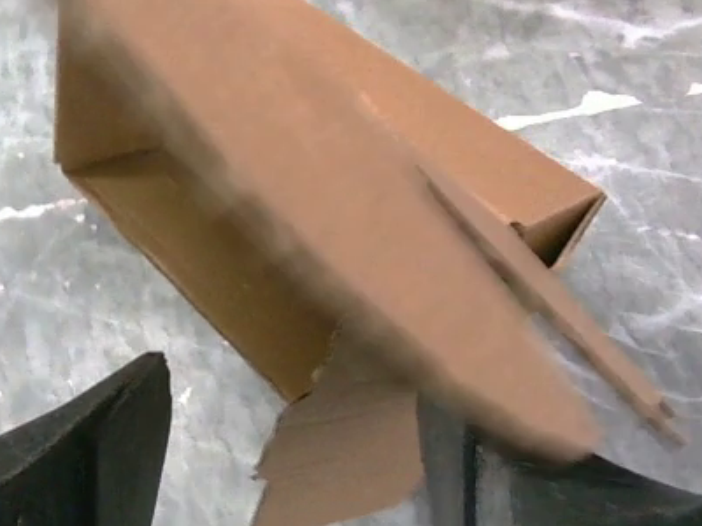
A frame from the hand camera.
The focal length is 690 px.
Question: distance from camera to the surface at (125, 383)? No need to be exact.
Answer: 12 centimetres

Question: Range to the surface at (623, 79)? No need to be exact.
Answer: 28 centimetres

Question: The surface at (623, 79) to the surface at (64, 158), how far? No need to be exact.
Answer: 23 centimetres

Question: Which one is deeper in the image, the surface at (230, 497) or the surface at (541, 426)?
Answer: the surface at (230, 497)

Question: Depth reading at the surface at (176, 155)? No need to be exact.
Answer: 29 centimetres

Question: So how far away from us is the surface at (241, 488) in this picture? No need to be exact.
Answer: 24 centimetres

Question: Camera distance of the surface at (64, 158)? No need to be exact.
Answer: 27 centimetres

